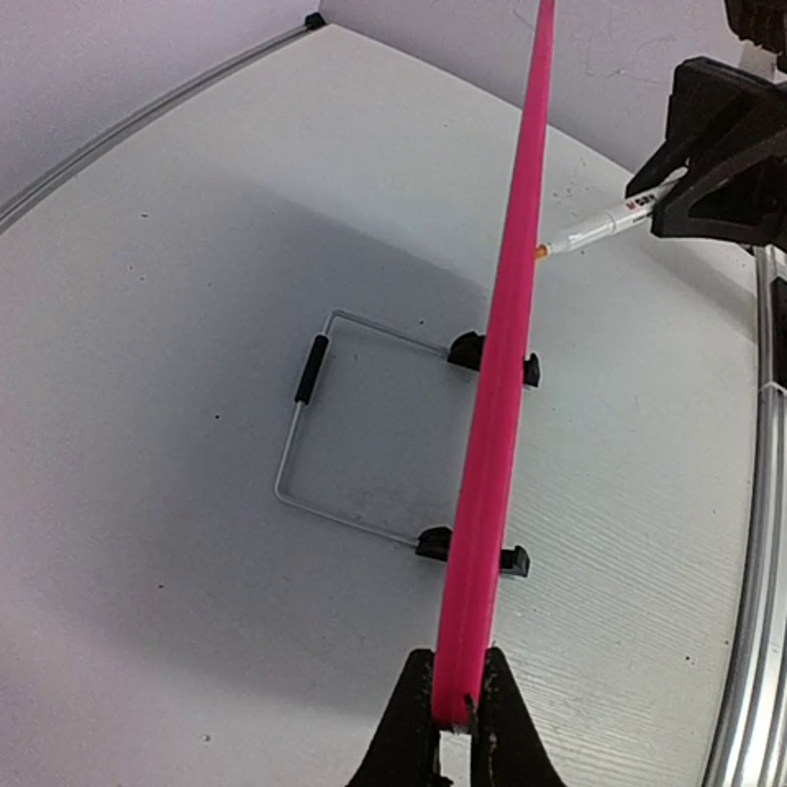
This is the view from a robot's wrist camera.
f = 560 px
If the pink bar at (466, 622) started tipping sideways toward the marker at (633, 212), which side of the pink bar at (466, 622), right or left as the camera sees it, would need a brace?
right

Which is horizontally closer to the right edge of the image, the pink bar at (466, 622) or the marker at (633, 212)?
the marker

